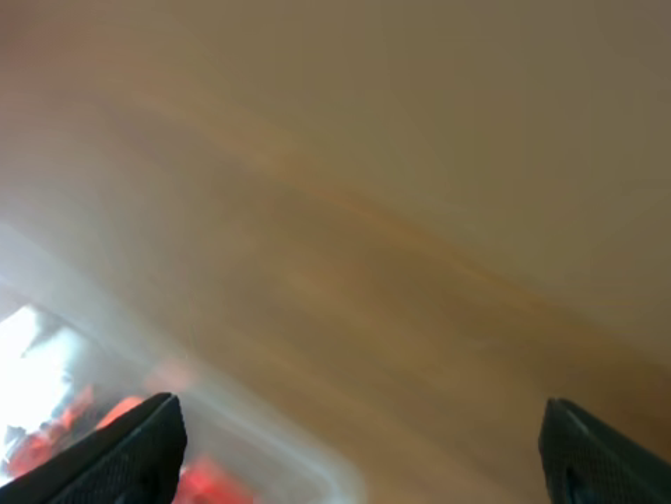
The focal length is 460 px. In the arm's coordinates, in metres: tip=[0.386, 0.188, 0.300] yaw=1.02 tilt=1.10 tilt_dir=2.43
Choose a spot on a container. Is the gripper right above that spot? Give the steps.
Container: pixel (34, 347)
Going straight down, the gripper lands: below the image
Gap right in the image ~ -0.183 m
Gap up in the image ~ 0.127 m
Image right, in the arm's axes = (cos(yaw), sin(yaw)) = (cos(1.02), sin(1.02)) = (0.523, 0.852)
Image up, in the arm's axes = (-sin(yaw), cos(yaw)) = (-0.852, 0.523)
Move = gap right * image right + gap up * image up = -0.183 * (0.523, 0.852) + 0.127 * (-0.852, 0.523) = (-0.204, -0.089) m
New position = tip + move = (0.386, 0.188) + (-0.204, -0.089) = (0.182, 0.099) m
Length of the move = sqrt((-0.204)**2 + (-0.089)**2) = 0.223 m
Lined up (within 0.02 m)? 0.223 >= 0.02, so no
